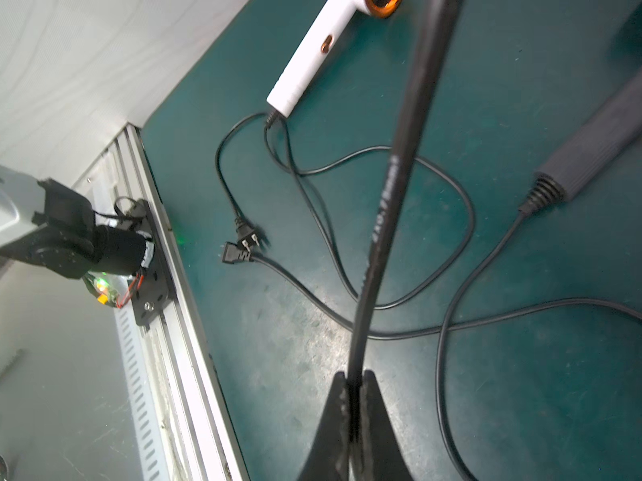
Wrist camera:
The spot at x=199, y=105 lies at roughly 0.523 meters from the camera.
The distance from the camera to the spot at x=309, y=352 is 0.293 meters.
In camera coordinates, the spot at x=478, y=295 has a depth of 0.226 meters.
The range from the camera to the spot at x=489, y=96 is 0.263 meters.
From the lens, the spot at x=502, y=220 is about 0.231 meters away.
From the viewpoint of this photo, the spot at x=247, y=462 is 0.298 meters away.
